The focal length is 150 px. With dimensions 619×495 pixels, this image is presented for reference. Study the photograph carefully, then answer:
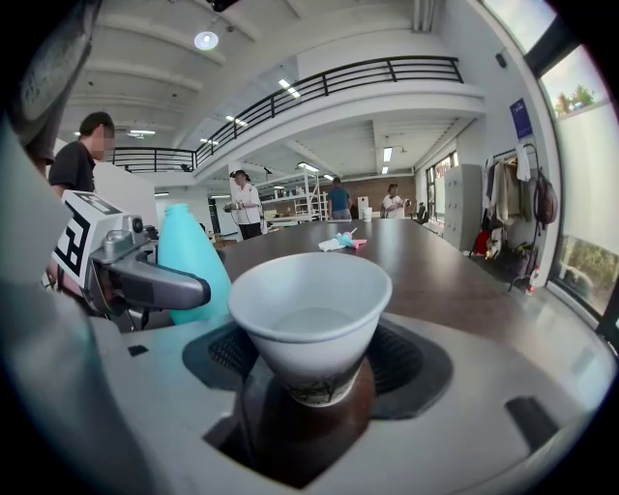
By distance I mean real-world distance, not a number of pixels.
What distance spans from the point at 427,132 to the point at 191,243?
4.275 meters

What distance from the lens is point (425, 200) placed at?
4.313 m

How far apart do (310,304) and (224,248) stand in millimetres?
557

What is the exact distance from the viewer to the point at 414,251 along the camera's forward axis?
0.320 meters

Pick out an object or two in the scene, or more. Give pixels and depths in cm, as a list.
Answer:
- cup (309,309): 10.0 cm
- bottle (189,256): 11.8 cm

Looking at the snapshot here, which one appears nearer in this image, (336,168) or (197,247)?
(197,247)

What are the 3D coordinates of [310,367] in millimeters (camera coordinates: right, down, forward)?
(0, 57, 54)

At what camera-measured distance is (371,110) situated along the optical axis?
1.725 metres

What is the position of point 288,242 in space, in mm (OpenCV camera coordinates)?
(-87, 2, 543)

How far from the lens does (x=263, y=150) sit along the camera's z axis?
9.618 feet

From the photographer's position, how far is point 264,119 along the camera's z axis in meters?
2.644

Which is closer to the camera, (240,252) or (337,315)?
(337,315)

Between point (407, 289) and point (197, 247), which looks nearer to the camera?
point (197, 247)

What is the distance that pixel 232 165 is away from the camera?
10.341 ft

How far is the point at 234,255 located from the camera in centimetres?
42.9

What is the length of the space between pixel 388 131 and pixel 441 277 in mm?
3800

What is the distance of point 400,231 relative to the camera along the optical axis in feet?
1.765

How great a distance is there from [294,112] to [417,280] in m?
3.210
